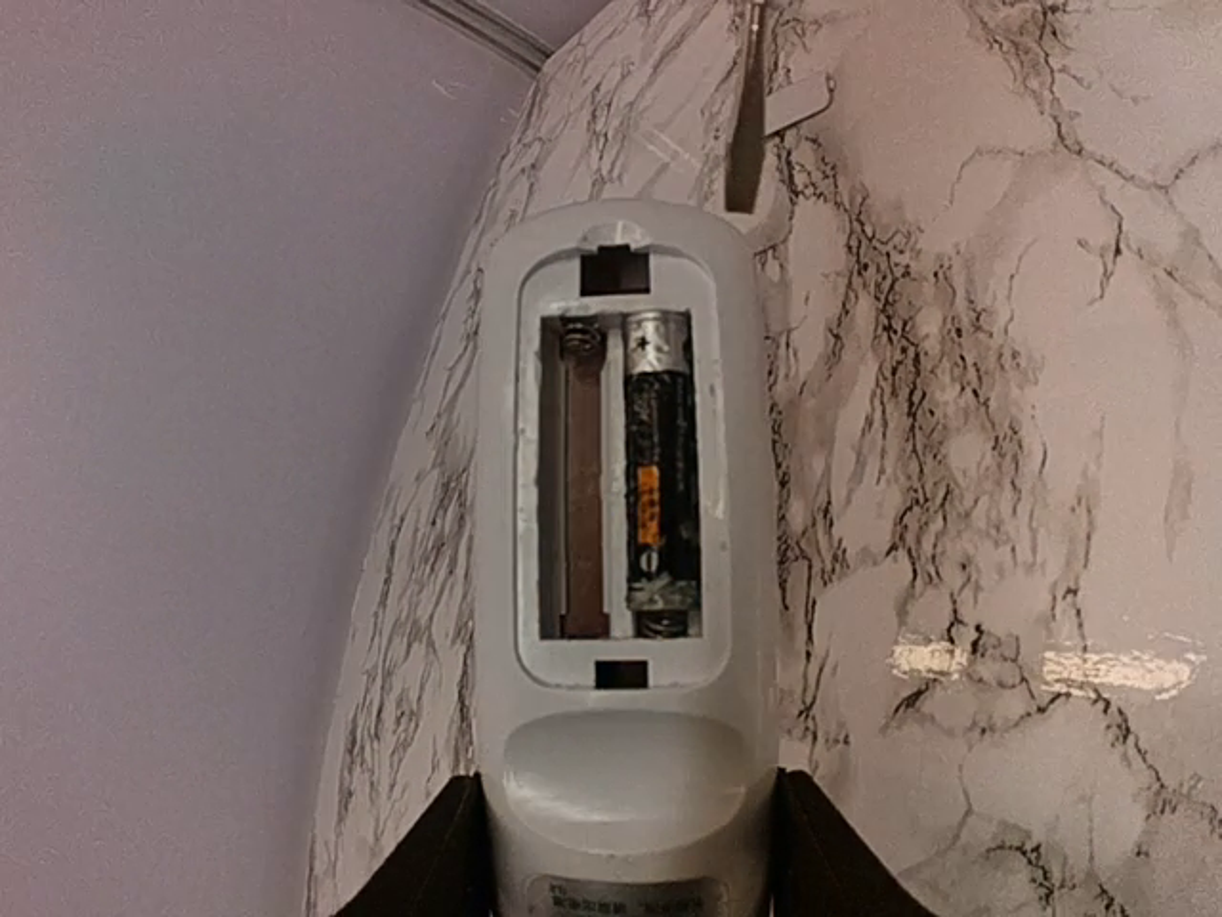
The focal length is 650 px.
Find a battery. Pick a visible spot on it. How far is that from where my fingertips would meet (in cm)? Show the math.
Where the fingertips would meet: pixel (629, 807), depth ≈ 9.3 cm
Battery: pixel (659, 386), depth ≈ 8.8 cm
Ahead = object depth - fingertip depth = 8.8 - 9.3 = -0.5 cm
Right of the fingertips ≈ 0.4 cm
Down from the fingertips ≈ -6.5 cm
Straight-line distance = √(ahead² + right² + down²) = √((-0.5)² + 0.4² + (-6.5)²) = 6.5 cm
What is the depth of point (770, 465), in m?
0.091
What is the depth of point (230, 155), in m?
0.463
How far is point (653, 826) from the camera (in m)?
0.076
